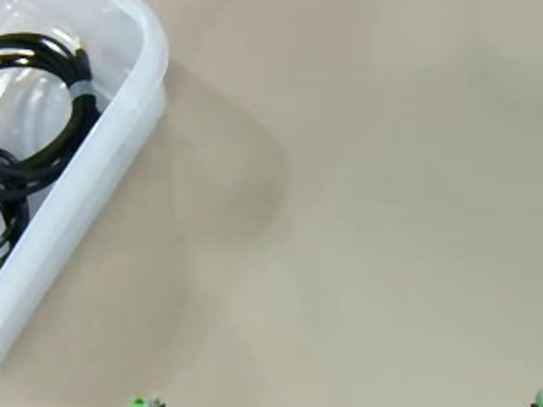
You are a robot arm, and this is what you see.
- What depth would a depth sensor at the camera report for the surface at column 483, row 154?
1. 0.447 m
2. 0.238 m
3. 0.127 m
4. 0.068 m
- 1. 0.447 m
- What's the depth of the surface at column 434, row 193 in this frame?
1. 0.786 m
2. 0.252 m
3. 0.445 m
4. 1.387 m
- 3. 0.445 m
- What's the distance between the surface at column 160, row 195 and the surface at column 363, row 353?
1. 0.305 m
2. 0.182 m
- 2. 0.182 m
- Checking: how far is the surface at column 321, row 349 from my camera right now?
1. 0.214 m
2. 0.435 m
- 2. 0.435 m
